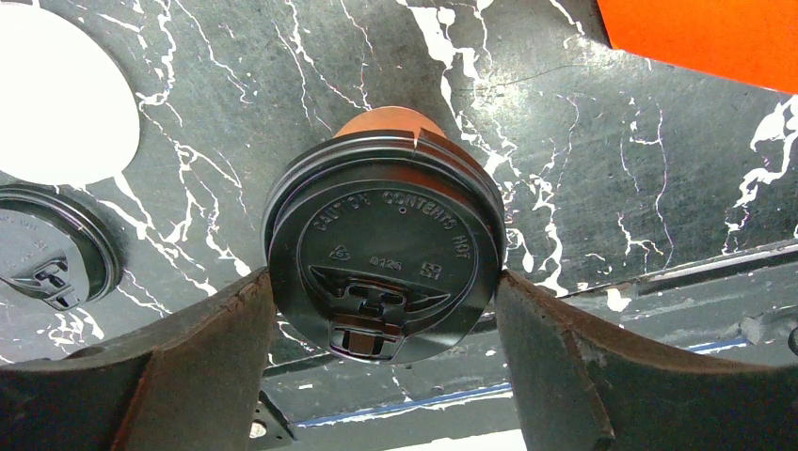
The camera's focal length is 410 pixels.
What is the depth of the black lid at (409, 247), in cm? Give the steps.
True size ≈ 7.8 cm
Edge pixels: (264, 247), (504, 247)
Size in pixels = 504 − 264 = 240 px
Depth = focal length × true size ÷ size in pixels = 410 × 7.8 ÷ 240 = 13.3 cm
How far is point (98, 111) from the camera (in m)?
0.211
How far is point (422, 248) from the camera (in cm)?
13.2
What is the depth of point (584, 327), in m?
0.090
